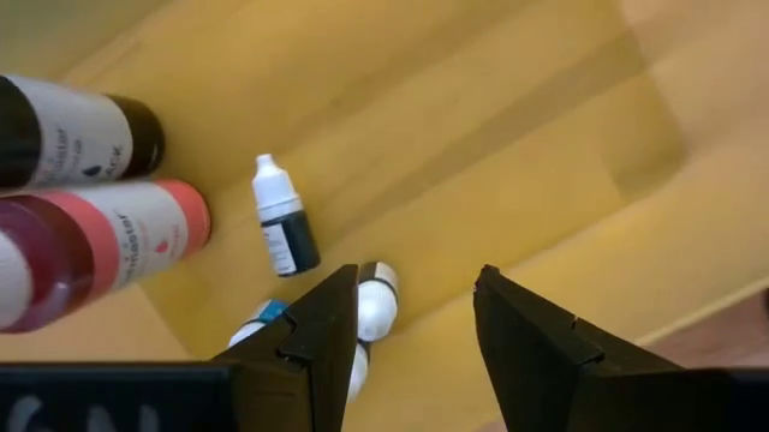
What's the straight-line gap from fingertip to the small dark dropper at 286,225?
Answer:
7.3cm
